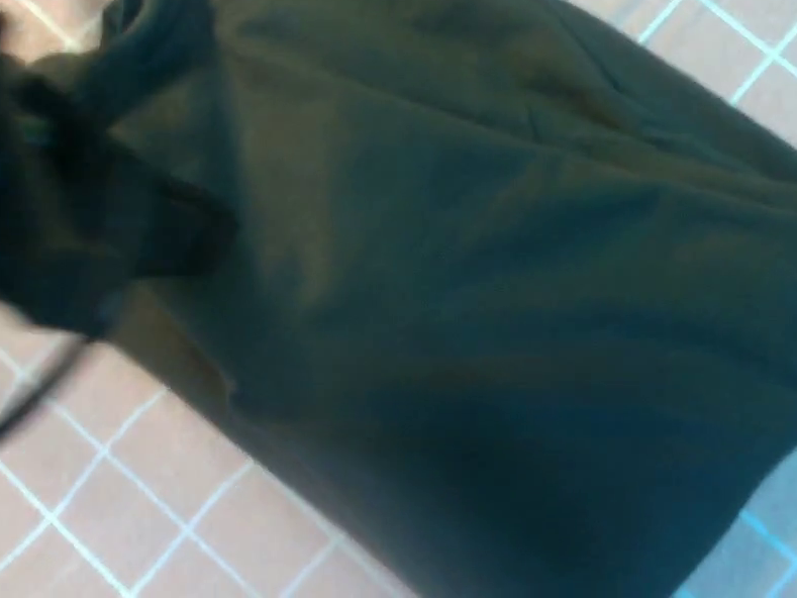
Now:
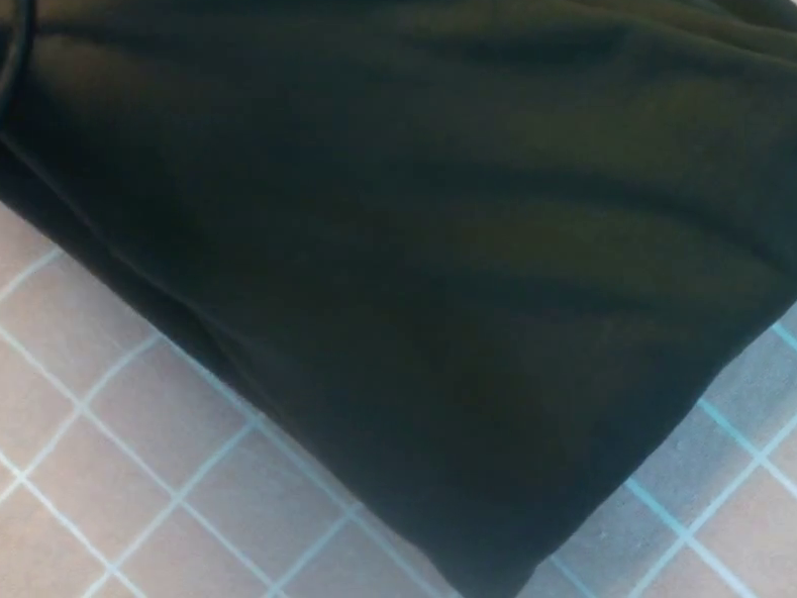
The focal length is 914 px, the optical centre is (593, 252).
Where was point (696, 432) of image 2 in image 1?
[737, 541]
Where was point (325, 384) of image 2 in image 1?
[401, 505]
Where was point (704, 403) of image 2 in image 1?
[744, 514]
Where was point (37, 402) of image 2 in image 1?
[149, 528]
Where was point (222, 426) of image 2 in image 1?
[309, 545]
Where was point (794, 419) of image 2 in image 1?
out of view
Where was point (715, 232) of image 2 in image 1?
[743, 356]
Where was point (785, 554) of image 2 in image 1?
out of view
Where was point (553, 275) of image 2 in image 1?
[600, 399]
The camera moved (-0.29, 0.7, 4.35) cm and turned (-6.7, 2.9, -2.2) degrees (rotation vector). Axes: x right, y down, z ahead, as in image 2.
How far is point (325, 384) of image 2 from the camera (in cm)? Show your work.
In image 1: (401, 505)
Lens distortion: small
Without the rotation = (401, 505) rotated by (6.7, -2.9, 2.2) degrees = (350, 387)
Shift in x = 350 - 325 = 25 px
Pixels from centre = 350 - 593 = -243 px
Depth = (focal length · move right - pixels from centre · move ahead) / shift = (914 · (-0.29) - (-243) · 4.35) / 25 = (-265.06 - (-1057.05)) / 25 = 791.99 / 25 = 31.7 cm
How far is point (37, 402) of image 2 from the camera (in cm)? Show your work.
In image 1: (149, 528)
Lens distortion: small
Without the rotation = (149, 528) rotated by (6.7, -2.9, 2.2) degrees = (95, 403)
Shift in x = 95 - 37 = 58 px
Pixels from centre = 95 - 593 = -498 px
Depth = (focal length · move right - pixels from centre · move ahead) / shift = (914 · (-0.29) - (-498) · 4.35) / 58 = (-265.06 - (-2166.3)) / 58 = 1901.24 / 58 = 32.8 cm
